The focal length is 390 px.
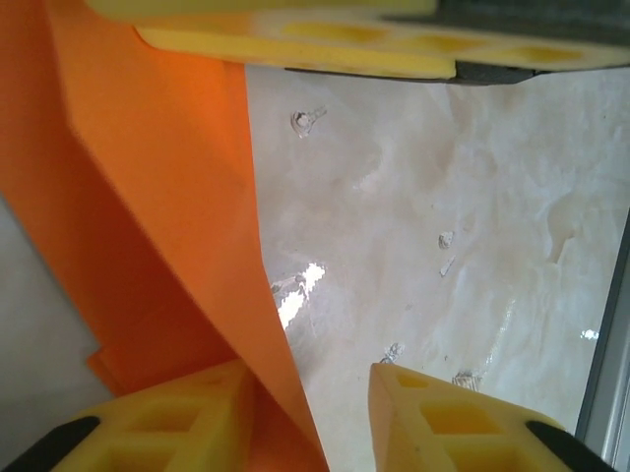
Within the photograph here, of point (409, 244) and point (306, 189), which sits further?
point (409, 244)

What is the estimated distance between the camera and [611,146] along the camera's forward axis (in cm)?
25.1

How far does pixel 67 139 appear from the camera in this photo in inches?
2.96

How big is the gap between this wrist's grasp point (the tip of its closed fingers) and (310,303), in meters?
0.02

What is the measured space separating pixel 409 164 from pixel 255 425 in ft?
0.31

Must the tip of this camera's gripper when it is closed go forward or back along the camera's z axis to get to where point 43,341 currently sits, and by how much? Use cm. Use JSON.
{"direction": "back", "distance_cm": 2.0}

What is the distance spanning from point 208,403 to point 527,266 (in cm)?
16.4

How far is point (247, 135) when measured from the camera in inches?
3.91

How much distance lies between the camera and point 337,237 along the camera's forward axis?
0.12m

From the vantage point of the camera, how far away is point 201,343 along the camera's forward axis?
0.09 meters

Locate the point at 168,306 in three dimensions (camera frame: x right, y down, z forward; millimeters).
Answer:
(-30, 15, 84)

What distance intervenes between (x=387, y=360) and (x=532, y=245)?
107 millimetres

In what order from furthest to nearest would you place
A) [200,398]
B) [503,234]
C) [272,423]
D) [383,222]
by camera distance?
[503,234] > [383,222] > [272,423] > [200,398]

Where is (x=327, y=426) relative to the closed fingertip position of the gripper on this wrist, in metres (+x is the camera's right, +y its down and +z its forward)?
(0.005, 0.020, 0.017)

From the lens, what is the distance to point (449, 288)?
0.14 metres

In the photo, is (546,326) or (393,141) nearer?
(393,141)

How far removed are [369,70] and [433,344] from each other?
3.94 inches

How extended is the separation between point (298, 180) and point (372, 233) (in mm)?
31

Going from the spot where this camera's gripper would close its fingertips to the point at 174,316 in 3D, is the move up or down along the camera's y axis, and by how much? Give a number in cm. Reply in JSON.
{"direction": "up", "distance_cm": 1.7}

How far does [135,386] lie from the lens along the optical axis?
0.08 metres

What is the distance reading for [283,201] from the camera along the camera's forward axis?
0.11 metres

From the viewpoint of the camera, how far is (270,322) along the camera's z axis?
0.10m

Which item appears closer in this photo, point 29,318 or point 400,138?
point 29,318

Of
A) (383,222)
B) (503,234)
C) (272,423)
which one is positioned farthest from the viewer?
(503,234)

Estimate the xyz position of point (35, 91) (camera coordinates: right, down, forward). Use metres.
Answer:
(-0.052, -0.028, 0.073)

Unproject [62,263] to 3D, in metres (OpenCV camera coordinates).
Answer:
(-0.048, 0.005, 0.075)
